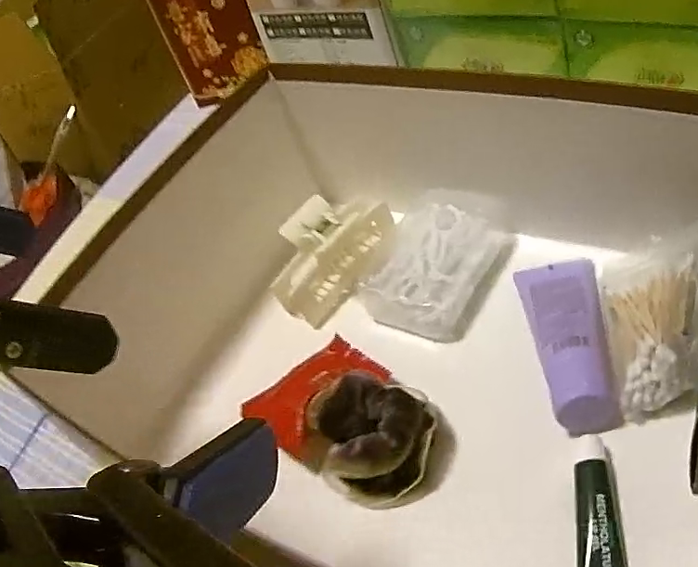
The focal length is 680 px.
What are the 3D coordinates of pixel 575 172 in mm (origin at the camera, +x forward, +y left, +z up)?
(346, -117, 59)

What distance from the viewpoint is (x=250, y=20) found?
1.875 feet

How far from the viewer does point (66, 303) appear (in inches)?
13.36

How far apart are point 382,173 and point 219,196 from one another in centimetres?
10.5

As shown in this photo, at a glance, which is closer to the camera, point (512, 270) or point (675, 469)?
point (675, 469)

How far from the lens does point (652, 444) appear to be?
29.5 centimetres

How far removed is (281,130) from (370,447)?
0.226 m

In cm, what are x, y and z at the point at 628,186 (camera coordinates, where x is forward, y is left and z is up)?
(33.2, -14.2, 5.0)

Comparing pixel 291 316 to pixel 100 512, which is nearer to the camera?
pixel 100 512

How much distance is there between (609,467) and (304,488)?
0.499ft

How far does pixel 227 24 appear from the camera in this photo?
1.895 feet

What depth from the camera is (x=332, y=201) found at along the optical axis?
491 millimetres

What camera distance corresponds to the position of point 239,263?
440mm

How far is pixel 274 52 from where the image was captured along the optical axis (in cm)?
57.6

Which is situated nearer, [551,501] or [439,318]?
[551,501]

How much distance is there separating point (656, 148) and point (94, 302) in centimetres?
29.8

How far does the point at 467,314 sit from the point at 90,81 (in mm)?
1019

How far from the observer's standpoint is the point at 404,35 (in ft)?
1.643

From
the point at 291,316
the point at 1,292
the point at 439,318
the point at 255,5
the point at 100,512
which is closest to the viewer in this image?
the point at 100,512

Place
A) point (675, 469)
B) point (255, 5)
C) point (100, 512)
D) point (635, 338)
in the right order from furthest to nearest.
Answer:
point (255, 5), point (635, 338), point (675, 469), point (100, 512)

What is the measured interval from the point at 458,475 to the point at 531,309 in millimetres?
100

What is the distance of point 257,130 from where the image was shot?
0.428 metres

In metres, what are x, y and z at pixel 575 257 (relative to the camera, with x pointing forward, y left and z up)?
(0.385, -0.130, 0.015)
